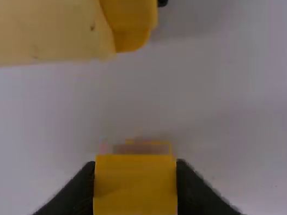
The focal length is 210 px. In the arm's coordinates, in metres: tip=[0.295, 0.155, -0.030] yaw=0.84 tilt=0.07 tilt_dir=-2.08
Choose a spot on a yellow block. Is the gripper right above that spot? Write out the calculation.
Yellow block: at (135, 195)
Spot straight below the gripper: (136, 172)
Gap right in the picture ≈ 0.001 m
Gap up in the picture ≈ 0.005 m (measured in the arm's xy plane; from this camera angle, the point appears below the landing spot)
Picture right, in the arm's axes = (cos(yaw), sin(yaw)) = (cos(0.84), sin(0.84)) = (0.667, 0.745)
Picture up, in the arm's axes = (-sin(yaw), cos(yaw)) = (-0.745, 0.667)
Move = gap right * picture right + gap up * picture up = 0.001 * (0.667, 0.745) + 0.005 * (-0.745, 0.667) = (-0.003, 0.004) m
New position = tip + move = (0.295, 0.155) + (-0.003, 0.004) = (0.292, 0.159) m
Distance to move = sqrt((-0.003)^2 + 0.004^2) = 0.005 m
Lined up (within 0.02 m)? 0.005 < 0.02, so yes
